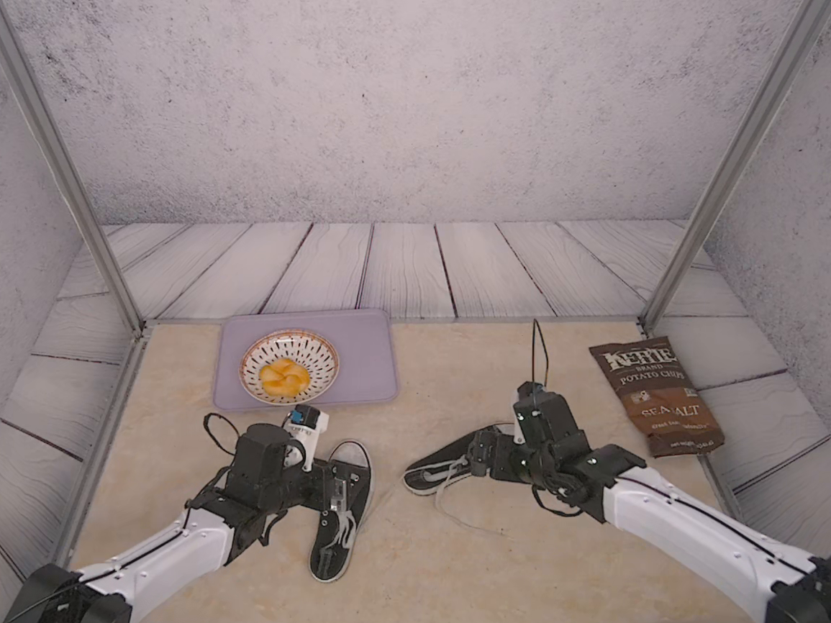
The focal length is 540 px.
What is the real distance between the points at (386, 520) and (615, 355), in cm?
60.7
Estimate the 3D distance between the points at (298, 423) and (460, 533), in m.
0.35
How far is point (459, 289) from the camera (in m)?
1.20
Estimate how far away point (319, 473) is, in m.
0.76
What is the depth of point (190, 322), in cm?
126.6
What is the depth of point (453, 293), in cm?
120.8
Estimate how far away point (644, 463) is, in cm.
60.0
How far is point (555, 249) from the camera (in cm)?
112.7
